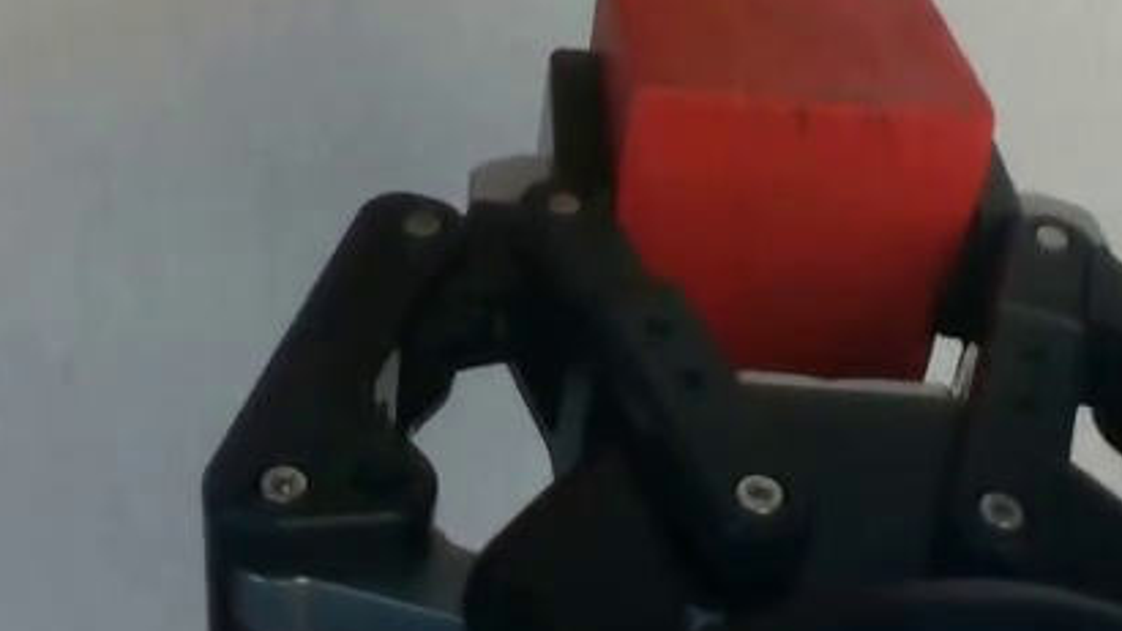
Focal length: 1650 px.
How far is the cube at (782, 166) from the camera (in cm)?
18.6
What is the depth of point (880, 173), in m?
0.186
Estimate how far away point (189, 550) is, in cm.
53.8
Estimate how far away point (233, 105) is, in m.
0.447
